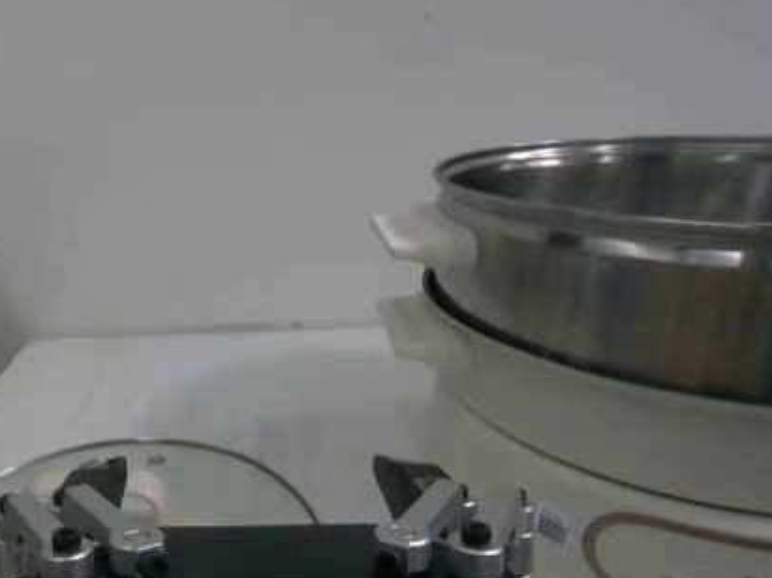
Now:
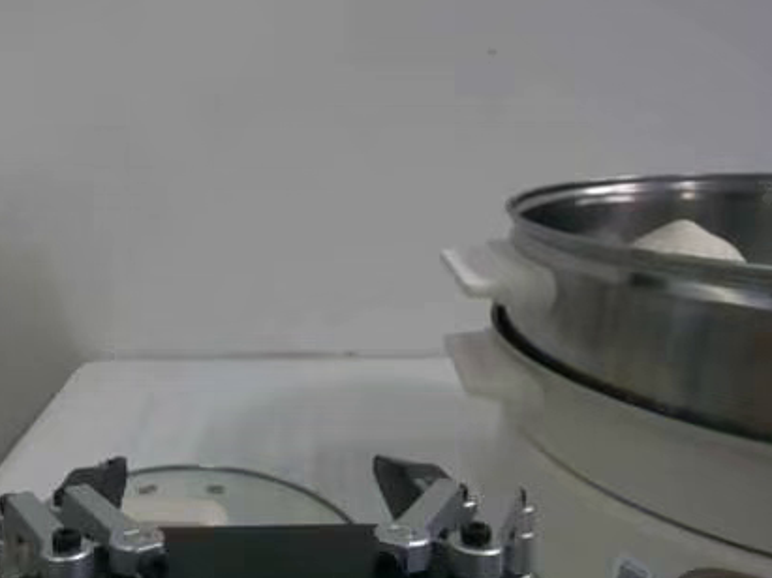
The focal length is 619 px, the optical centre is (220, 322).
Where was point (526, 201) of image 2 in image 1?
[454, 166]
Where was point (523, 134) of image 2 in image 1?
[457, 102]
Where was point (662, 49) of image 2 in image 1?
[587, 18]
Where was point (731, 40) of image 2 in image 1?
[650, 10]
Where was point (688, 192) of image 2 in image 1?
[606, 155]
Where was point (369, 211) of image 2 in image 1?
[309, 181]
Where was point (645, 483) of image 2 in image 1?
[563, 435]
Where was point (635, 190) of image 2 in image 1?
[557, 154]
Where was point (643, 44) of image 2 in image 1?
[569, 13]
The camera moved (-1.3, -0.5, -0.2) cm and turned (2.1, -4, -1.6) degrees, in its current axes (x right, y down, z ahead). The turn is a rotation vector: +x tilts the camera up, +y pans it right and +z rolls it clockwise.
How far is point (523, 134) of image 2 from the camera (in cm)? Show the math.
Match in image 1: (457, 102)
Lens distortion: small
With the camera's turn undone = (457, 102) rotated by (-2.1, 4, 1.6) degrees = (511, 128)
Disparity in x = 511 - 523 = -12 px
Pixels from centre = 511 - 220 = 291 px
Depth = (focal length × move right - pixels from centre × move ahead) / disparity = (619 × (-1.3) - 291 × (-0.2)) / (-12) = (-804.7 - (-58.2)) / (-12) = -746.5 / (-12) = 62.2 cm
